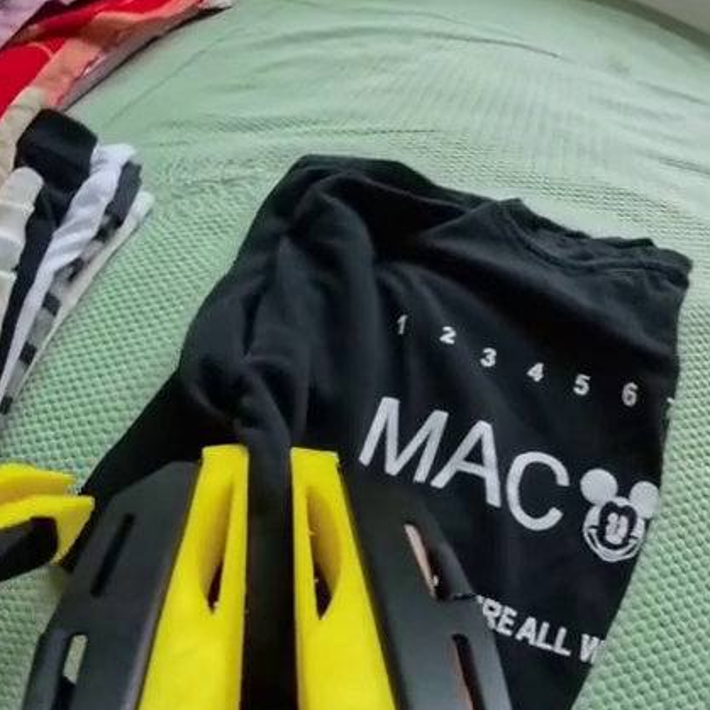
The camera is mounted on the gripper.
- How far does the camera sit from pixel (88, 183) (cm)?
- Roughly 29.5cm from the viewpoint.
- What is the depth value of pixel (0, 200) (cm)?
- About 21.6cm.
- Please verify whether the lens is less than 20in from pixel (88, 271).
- yes
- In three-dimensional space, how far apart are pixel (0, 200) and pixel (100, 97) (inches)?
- It comes to 18.0in.
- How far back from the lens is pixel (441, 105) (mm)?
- Estimated at 461mm.
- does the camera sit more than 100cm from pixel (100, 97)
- no
